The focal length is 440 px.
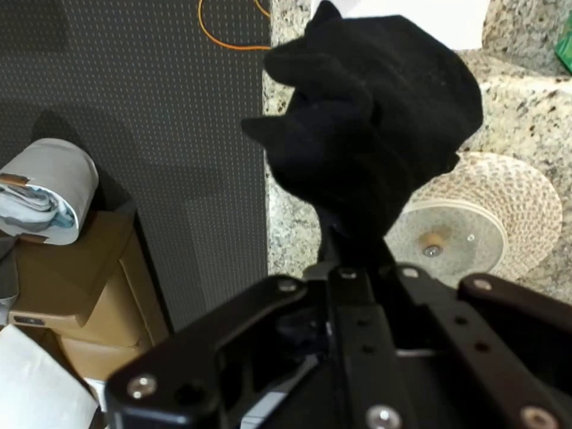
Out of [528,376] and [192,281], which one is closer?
[528,376]

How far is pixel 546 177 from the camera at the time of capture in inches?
27.73

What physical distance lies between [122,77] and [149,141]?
30.0cm

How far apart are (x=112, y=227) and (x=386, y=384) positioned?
2.168 metres

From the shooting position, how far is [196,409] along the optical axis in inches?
3.37

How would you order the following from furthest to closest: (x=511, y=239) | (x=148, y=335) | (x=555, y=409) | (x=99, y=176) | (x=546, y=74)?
1. (x=148, y=335)
2. (x=99, y=176)
3. (x=511, y=239)
4. (x=546, y=74)
5. (x=555, y=409)

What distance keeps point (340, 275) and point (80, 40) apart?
6.004 ft

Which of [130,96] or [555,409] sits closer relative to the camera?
[555,409]

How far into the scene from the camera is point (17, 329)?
208.7 centimetres

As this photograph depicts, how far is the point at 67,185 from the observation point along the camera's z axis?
1.828 metres

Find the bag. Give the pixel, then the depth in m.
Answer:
(465, 27), 0.659 m

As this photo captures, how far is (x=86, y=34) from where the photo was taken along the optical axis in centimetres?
161.8

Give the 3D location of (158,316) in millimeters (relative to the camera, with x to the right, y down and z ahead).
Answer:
(-762, 608, 2599)

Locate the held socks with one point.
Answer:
[371,112]

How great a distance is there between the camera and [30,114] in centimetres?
187.0

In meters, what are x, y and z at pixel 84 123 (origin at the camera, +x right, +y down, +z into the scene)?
(-0.876, -0.396, 1.888)

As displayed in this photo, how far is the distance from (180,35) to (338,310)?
169.5cm

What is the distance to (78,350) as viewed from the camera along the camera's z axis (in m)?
2.429

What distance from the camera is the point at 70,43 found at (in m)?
1.642
